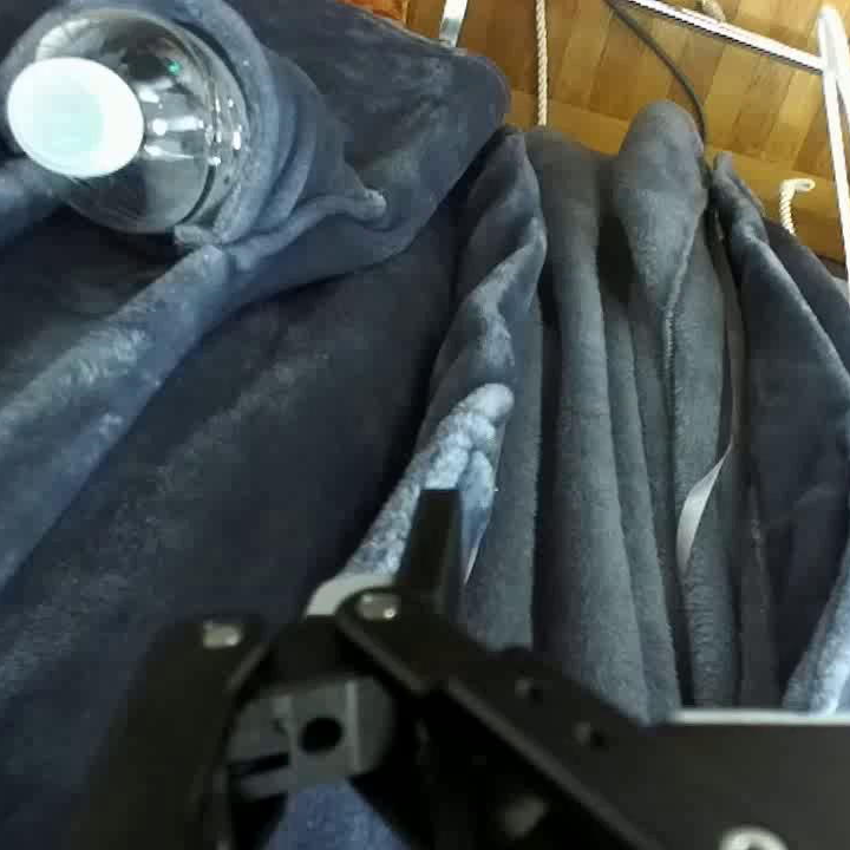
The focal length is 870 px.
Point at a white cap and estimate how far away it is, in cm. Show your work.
Pixel: (76, 119)
Edge pixels: (74, 58), (74, 177)
Apparent span = 177 - 58 = 119 px
Physical span ≈ 2.8 cm
Distance from the camera = focal length · physical span / apparent span = 870 · 2.8 / 119 = 20.5 cm
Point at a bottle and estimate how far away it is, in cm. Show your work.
Pixel: (123, 92)
Edge pixels: (18, 67), (236, 169)
Apparent span = √((236 - 18)² + (169 - 67)²) = 241 px
Physical span ≈ 6.3 cm
Distance from the camera = focal length · physical span / apparent span = 870 · 6.3 / 241 = 22.7 cm
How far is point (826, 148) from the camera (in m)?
1.225
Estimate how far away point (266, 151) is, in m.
0.269
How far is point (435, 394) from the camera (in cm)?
34.4
